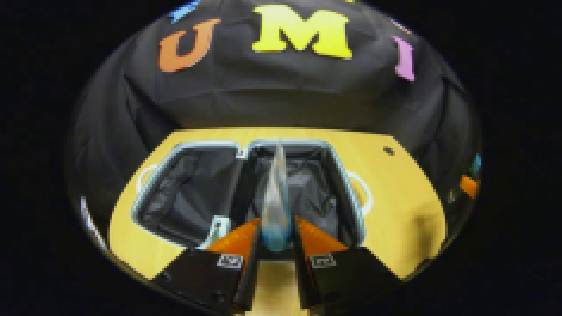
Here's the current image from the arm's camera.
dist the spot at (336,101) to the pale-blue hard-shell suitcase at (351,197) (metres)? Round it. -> 0.39m.
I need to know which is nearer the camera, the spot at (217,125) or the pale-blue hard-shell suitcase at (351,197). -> The pale-blue hard-shell suitcase at (351,197).
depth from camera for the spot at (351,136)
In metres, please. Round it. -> 0.51m.
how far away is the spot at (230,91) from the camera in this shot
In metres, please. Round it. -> 0.41m.
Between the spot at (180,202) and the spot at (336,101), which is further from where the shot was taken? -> The spot at (336,101).
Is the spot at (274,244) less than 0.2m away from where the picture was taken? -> Yes.
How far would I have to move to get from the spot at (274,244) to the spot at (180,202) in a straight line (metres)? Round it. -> 0.23m.
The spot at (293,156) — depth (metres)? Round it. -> 0.38m.
